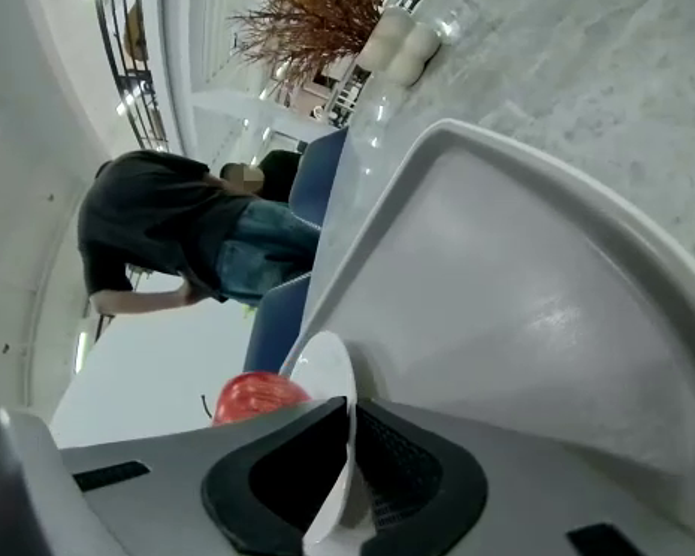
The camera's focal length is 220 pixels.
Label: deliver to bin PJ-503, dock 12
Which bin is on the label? The label says bin PJ-503.
Estimate depth: the tray at (544, 292). Reply in plain English. I'd estimate 2.4 inches.
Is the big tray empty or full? Empty
depth of point (519, 311)
Reply in plain English. Maybe 2.7 inches.
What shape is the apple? The apple is roundish.
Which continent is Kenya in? Kenya is in Africa.
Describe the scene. A gripper is holding a thin white object, possibly a plate, at the edge of a large pale tray on a marbled table. A red apple sits nearby, and blue chairs stand along the table. In the background, a person in a dark shirt and jeans is bending over near another person.
